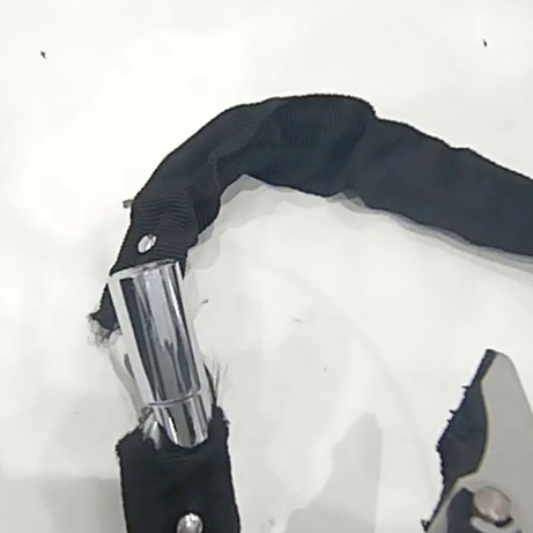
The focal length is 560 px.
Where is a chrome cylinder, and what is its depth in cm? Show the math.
Position in the image: (162, 361)
Edges: (140, 265), (186, 446)
Span in pixels = √((186 - 140)² + (446 - 265)²) = 187 px
Real span ≈ 4.7 cm
Depth = focal length × real span / span in pixels = 560 × 4.7 / 187 = 14.1 cm
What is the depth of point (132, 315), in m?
0.138
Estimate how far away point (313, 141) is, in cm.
18.4
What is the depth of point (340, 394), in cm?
17.3
